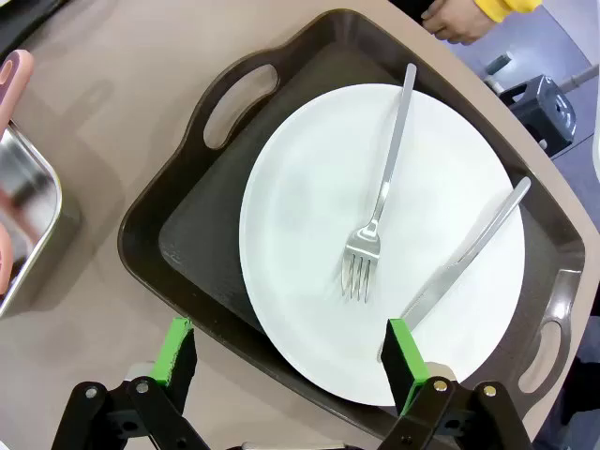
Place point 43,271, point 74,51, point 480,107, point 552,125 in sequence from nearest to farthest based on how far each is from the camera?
1. point 43,271
2. point 74,51
3. point 480,107
4. point 552,125

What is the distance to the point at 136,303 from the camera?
0.740 feet

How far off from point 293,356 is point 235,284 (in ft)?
0.214

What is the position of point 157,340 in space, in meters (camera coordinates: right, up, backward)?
(-0.105, -0.081, -0.225)

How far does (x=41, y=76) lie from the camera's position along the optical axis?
0.735ft

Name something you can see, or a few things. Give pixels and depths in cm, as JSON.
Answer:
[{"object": "plate", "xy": [309, 207], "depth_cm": 24.5}]

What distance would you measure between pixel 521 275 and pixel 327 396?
21.0 cm

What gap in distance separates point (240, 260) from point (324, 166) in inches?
3.66

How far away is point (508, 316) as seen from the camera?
26.7 cm

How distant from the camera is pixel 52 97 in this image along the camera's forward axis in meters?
0.225

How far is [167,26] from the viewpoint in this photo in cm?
25.6

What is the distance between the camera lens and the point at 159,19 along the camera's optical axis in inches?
10.03

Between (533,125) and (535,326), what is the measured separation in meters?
1.182

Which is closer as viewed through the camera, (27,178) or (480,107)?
(27,178)

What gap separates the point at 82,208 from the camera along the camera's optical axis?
224mm

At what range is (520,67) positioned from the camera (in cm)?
138.7

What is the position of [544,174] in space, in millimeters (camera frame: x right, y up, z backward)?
(294, 68, -332)

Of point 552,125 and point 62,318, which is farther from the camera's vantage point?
point 552,125
